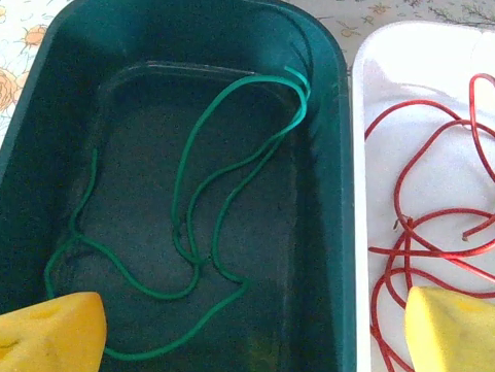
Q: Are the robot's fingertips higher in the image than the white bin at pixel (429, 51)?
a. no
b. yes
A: a
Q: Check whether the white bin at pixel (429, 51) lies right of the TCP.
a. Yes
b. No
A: a
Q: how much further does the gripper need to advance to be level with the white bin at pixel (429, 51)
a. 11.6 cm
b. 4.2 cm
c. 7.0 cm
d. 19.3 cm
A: d
